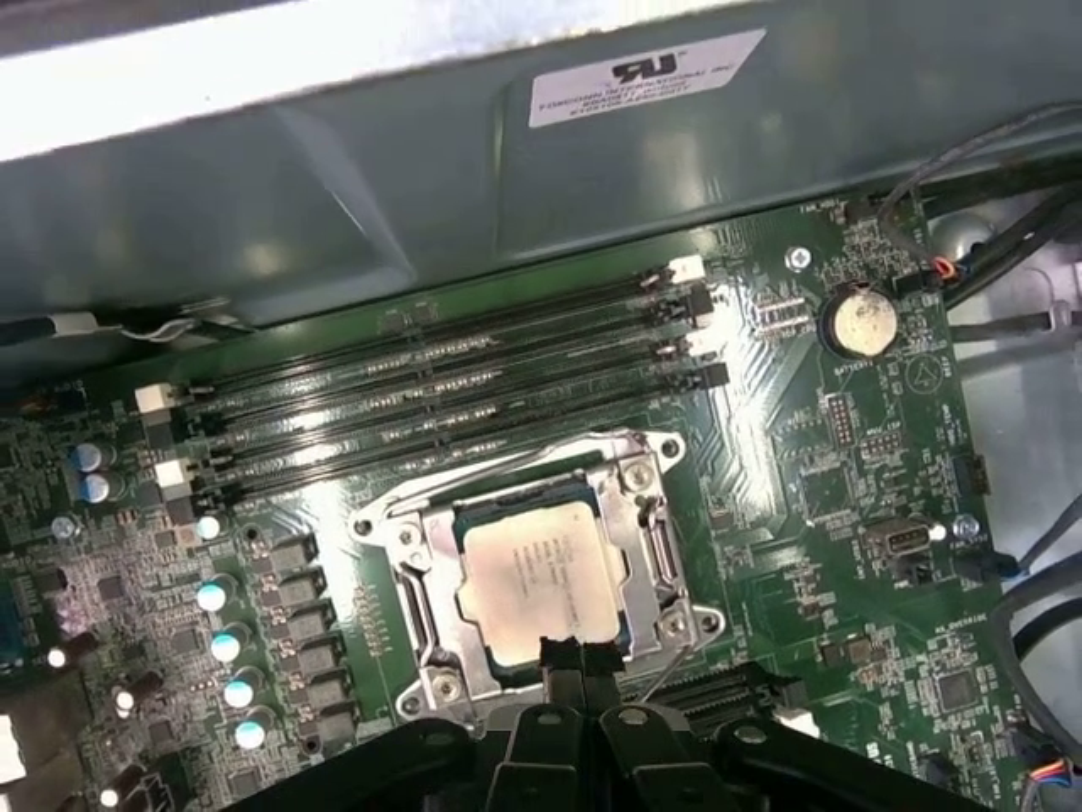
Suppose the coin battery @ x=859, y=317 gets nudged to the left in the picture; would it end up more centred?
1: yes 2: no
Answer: 1: yes
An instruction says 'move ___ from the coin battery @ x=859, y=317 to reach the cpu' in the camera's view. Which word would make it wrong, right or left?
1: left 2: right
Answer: 2: right
